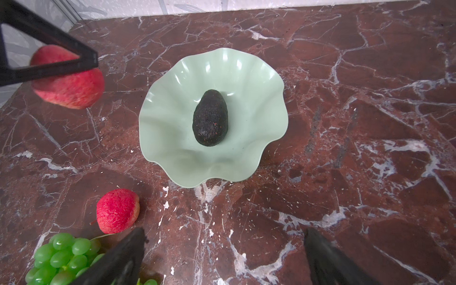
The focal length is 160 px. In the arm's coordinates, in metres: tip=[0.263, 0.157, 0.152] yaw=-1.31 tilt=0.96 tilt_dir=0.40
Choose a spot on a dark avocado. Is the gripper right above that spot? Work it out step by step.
Dark avocado: at (209, 126)
Going straight down, the gripper lands at: (242, 233)
Gap right in the picture ≈ -0.033 m
Gap up in the picture ≈ 0.131 m
Picture right, in the arm's axes = (cos(yaw), sin(yaw)) = (cos(-1.31), sin(-1.31)) = (0.258, -0.966)
Picture up, in the arm's axes = (-sin(yaw), cos(yaw)) = (0.966, 0.258)
Move = gap right * picture right + gap up * picture up = -0.033 * (0.258, -0.966) + 0.131 * (0.966, 0.258) = (0.118, 0.066) m
Target = tip + move = (0.263, 0.157) + (0.118, 0.066) = (0.381, 0.223) m
Length of the move = sqrt(0.118^2 + 0.066^2) = 0.135 m
Lined up (within 0.02 m)? 0.135 >= 0.02, so no
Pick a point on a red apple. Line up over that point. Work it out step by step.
Red apple: at (117, 206)
Going straight down, the gripper lands at: (242, 233)
Gap right in the picture ≈ -0.160 m
Gap up in the picture ≈ 0.032 m
Picture right, in the arm's axes = (cos(yaw), sin(yaw)) = (cos(-1.31), sin(-1.31)) = (0.258, -0.966)
Picture up, in the arm's axes = (-sin(yaw), cos(yaw)) = (0.966, 0.258)
Move = gap right * picture right + gap up * picture up = -0.160 * (0.258, -0.966) + 0.032 * (0.966, 0.258) = (-0.010, 0.163) m
Target = tip + move = (0.263, 0.157) + (-0.010, 0.163) = (0.253, 0.320) m
Length of the move = sqrt((-0.010)^2 + 0.163^2) = 0.163 m
Lined up before the move (within 0.02 m)? 0.163 >= 0.02, so no
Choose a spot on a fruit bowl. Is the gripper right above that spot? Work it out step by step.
Fruit bowl: at (228, 70)
Going straight down, the gripper lands at: (242, 233)
Gap right in the picture ≈ -0.003 m
Gap up in the picture ≈ 0.244 m
Picture right, in the arm's axes = (cos(yaw), sin(yaw)) = (cos(-1.31), sin(-1.31)) = (0.258, -0.966)
Picture up, in the arm's axes = (-sin(yaw), cos(yaw)) = (0.966, 0.258)
Move = gap right * picture right + gap up * picture up = -0.003 * (0.258, -0.966) + 0.244 * (0.966, 0.258) = (0.235, 0.066) m
Target = tip + move = (0.263, 0.157) + (0.235, 0.066) = (0.498, 0.223) m
Length of the move = sqrt(0.235^2 + 0.066^2) = 0.244 m
Lined up (within 0.02 m)? 0.244 >= 0.02, so no
